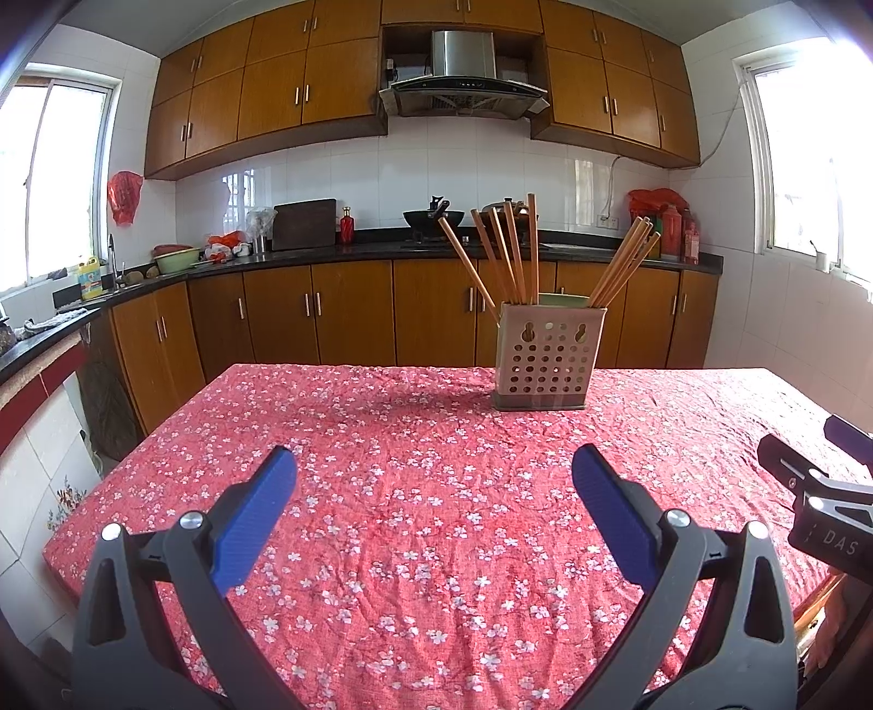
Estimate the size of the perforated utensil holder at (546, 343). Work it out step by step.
Physical size: about 15.8 cm
Edge pixels: (545, 409), (554, 294)
Size in pixels = sqrt((554 - 545)^2 + (409 - 294)^2) = 115 px
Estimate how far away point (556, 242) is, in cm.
199.2
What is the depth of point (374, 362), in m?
1.652
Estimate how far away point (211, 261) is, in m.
1.731
